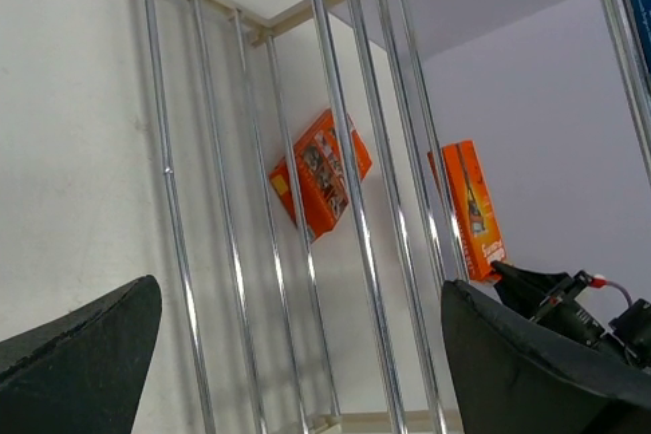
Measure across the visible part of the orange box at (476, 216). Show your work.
Physical size ≈ 18.8 cm
Opposite edges: (460, 142), (491, 280)
Apparent size = √((491 − 460)² + (280 − 142)²) = 141 px
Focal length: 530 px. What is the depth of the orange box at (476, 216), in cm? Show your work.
Distance = focal length × physical size ÷ apparent size = 530 × 18.8 ÷ 141 = 70.7 cm
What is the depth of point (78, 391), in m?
0.099
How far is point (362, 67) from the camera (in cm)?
39.6
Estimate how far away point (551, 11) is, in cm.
91.3
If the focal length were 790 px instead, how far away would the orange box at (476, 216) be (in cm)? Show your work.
Distance = focal length × physical size ÷ apparent size = 790 × 18.8 ÷ 141 = 105.3 cm
